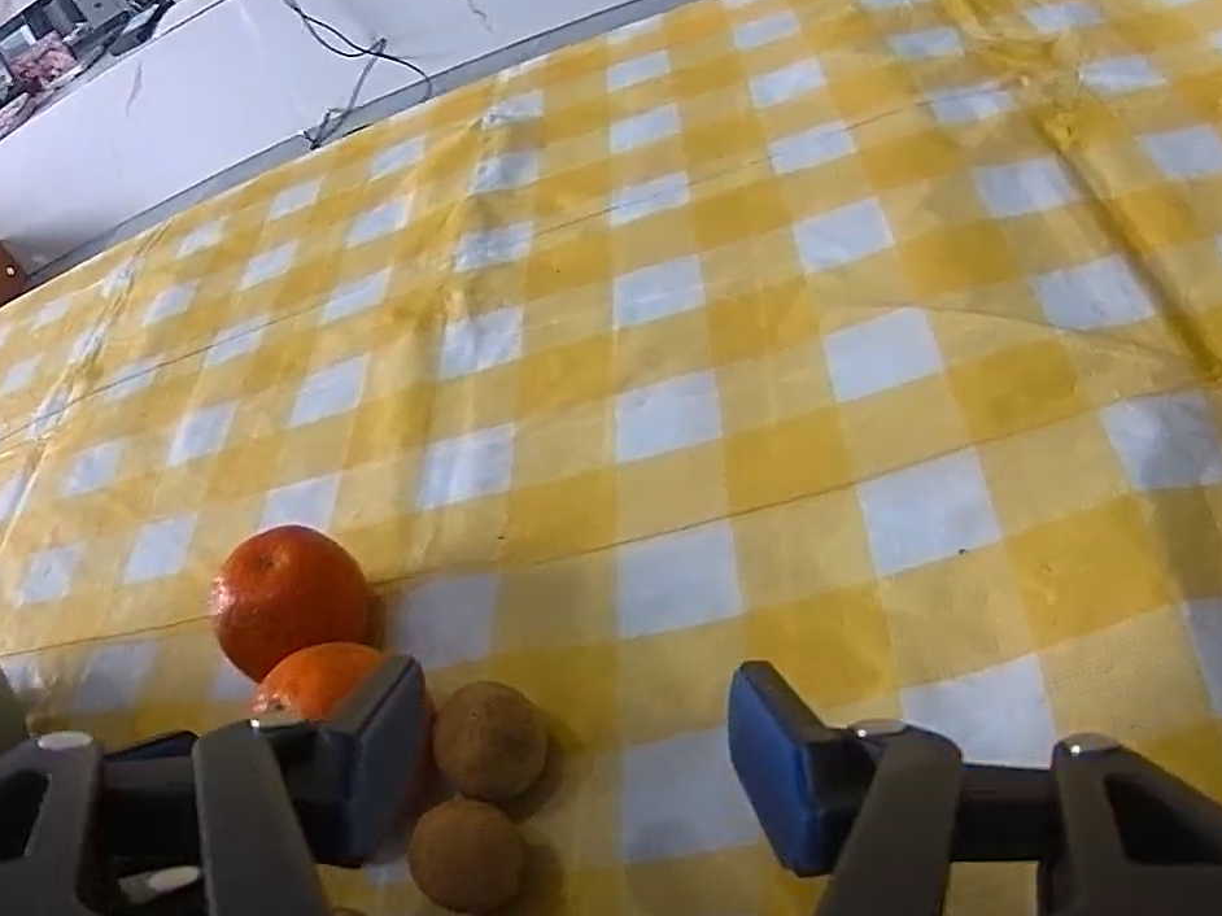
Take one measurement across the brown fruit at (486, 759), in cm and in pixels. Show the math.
Physical span ≈ 2.7 cm
Edge pixels: (476, 801), (505, 684)
Span in the image = √((505 - 476)² + (801 - 684)²) = 121 px
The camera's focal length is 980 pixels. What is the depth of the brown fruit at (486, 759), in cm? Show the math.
Distance = focal length × physical span / span in the image = 980 × 2.7 / 121 = 21.9 cm
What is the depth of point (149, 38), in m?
1.568
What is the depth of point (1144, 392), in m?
0.209
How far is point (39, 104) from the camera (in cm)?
168.2
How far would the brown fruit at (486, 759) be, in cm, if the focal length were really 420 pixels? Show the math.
Distance = focal length × physical span / span in the image = 420 × 2.7 / 121 = 9.4 cm
